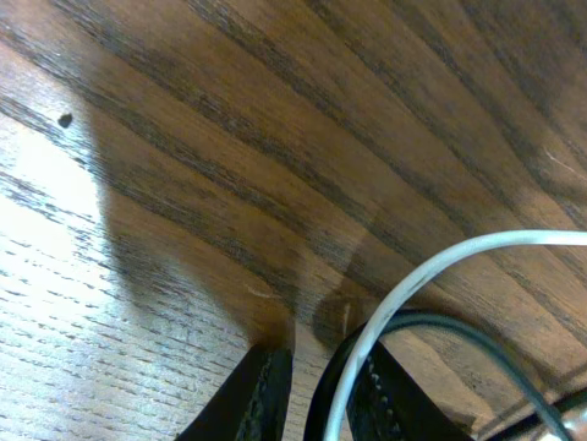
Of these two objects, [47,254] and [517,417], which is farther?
[517,417]

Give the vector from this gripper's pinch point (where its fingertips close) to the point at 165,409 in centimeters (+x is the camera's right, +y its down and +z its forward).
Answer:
(-3.4, 1.3, 0.4)

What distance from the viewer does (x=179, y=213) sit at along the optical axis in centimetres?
7.6

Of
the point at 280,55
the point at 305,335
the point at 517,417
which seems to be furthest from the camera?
the point at 517,417

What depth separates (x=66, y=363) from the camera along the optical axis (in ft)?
0.287

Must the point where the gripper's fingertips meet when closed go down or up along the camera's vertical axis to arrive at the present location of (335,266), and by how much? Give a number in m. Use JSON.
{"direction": "up", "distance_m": 0.024}

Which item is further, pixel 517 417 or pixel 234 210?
pixel 517 417

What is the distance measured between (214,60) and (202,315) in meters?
0.052

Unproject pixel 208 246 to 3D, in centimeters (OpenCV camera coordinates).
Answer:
(-1.7, 0.5, 8.0)

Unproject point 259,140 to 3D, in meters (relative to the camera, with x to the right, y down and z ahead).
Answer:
(-0.006, -0.014, 0.072)

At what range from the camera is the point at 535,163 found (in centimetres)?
8.4

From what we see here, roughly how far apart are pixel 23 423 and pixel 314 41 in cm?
10.5

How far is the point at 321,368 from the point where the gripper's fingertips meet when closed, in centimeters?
0.9

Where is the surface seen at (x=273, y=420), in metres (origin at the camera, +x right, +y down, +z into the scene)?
(-0.004, 0.043, 0.086)

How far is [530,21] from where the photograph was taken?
0.230ft

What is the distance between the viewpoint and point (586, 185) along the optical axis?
0.089 metres

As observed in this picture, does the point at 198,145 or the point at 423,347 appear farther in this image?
the point at 423,347

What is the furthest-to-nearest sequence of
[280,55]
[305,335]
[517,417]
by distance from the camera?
[517,417] → [305,335] → [280,55]

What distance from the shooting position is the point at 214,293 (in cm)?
8.6

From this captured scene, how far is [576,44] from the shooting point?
0.073m

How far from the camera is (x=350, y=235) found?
8.4 cm

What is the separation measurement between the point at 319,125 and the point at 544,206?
0.058 meters

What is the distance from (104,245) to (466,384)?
104mm

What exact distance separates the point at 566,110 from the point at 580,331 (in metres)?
0.070

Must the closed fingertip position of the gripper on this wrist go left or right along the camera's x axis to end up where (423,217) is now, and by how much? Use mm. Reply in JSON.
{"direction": "right", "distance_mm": 26}

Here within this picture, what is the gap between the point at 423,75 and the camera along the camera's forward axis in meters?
0.071

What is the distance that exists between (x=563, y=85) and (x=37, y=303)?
0.113 metres
